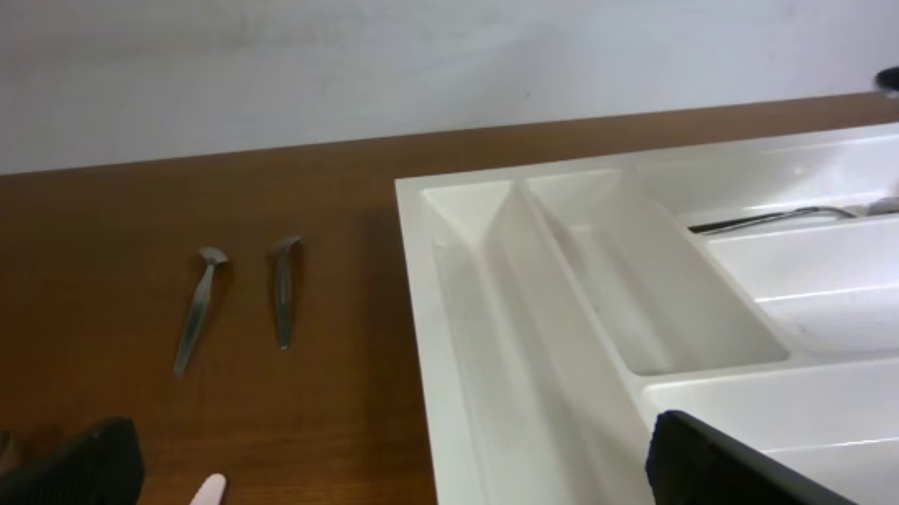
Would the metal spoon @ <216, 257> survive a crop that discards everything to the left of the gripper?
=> No.
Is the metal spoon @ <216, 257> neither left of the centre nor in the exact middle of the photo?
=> No.
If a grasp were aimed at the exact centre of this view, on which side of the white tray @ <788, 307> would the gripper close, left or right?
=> Left.
